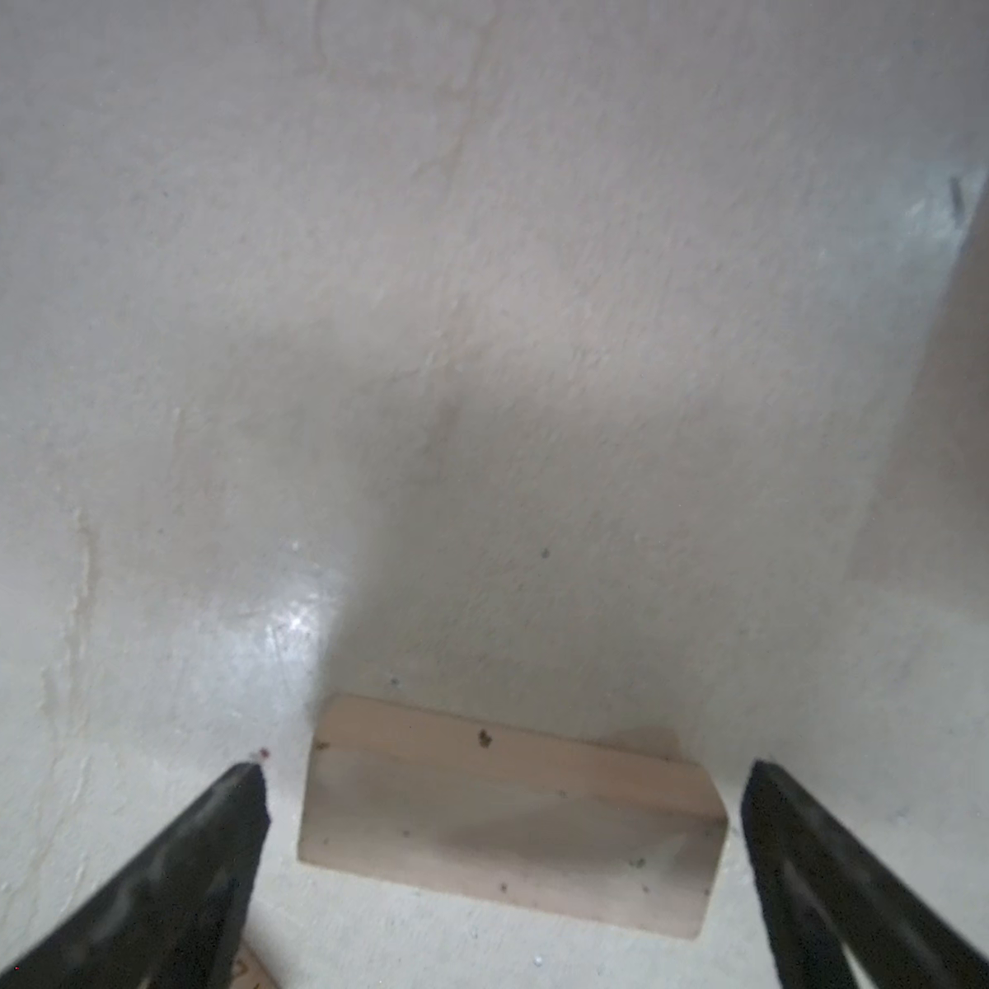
Estimate how far from the lens the short plank is.
~0.096 m.
how long the short plank is?
~0.073 m.
